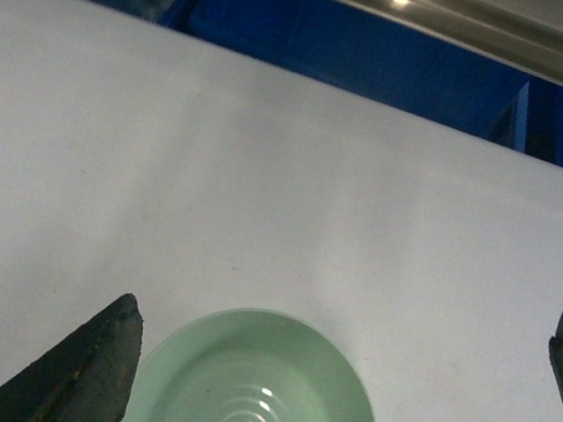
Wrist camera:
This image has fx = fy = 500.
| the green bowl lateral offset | left by 0.041 m |
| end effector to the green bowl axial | 0.095 m |
